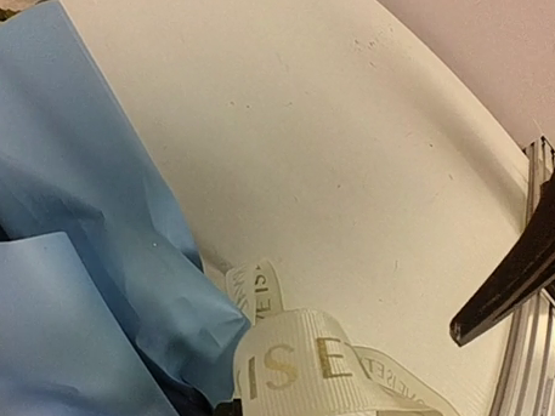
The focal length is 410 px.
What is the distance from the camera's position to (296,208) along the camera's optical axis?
28.0cm

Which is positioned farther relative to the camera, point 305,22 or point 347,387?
point 305,22

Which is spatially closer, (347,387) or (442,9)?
(347,387)

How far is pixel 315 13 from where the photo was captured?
425 millimetres

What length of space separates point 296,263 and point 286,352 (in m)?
0.179

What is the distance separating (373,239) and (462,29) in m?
0.410

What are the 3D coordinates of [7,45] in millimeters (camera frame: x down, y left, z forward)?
(-61, 99, 123)

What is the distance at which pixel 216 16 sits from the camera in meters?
0.340

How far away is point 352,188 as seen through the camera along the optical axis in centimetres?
31.7

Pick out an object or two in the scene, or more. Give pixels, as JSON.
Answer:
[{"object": "paper", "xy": [50, 226]}]

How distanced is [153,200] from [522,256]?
11.7 centimetres

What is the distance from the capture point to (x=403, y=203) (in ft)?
1.117

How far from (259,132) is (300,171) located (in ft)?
0.134

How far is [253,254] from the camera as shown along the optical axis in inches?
9.73

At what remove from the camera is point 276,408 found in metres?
0.073

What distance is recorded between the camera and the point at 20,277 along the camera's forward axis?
0.078 meters

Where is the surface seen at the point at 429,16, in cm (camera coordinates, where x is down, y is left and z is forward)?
(-28.0, -22.7, 53.8)
